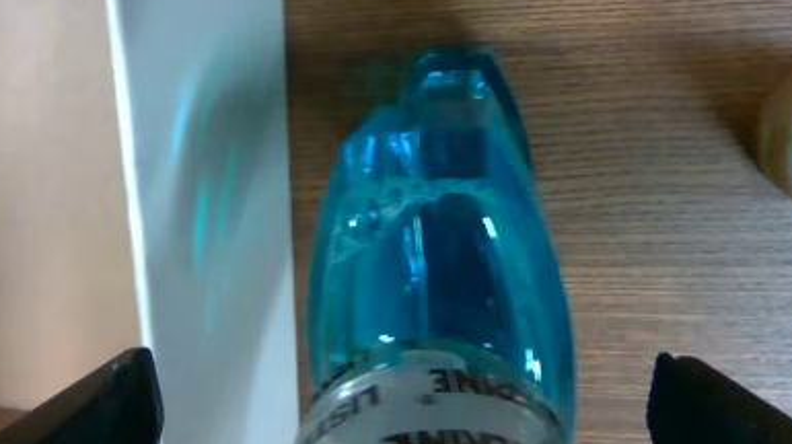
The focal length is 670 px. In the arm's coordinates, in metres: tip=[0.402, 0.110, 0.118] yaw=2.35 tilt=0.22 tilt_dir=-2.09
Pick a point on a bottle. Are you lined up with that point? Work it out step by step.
Bottle: pixel (439, 420)
Spot straight below the gripper: (447, 159)
Error right in the image: about 0.003 m
Error up in the image: about 0.013 m, after correcting for the viewing angle (in raw pixels, the point is below the landing spot)
Image right, in the arm's axes = (cos(yaw), sin(yaw)) = (cos(2.35), sin(2.35)) = (-0.703, 0.711)
Image up, in the arm's axes = (-sin(yaw), cos(yaw)) = (-0.711, -0.703)
Move = error right * image right + error up * image up = 0.003 * (-0.703, 0.711) + 0.013 * (-0.711, -0.703) = (-0.011, -0.007) m
Target = tip + move = (0.402, 0.110) + (-0.011, -0.007) = (0.391, 0.103) m
Distance to move = sqrt((-0.011)^2 + (-0.007)^2) = 0.013 m
Lined up (within 0.02 m)? 0.013 < 0.02, so yes
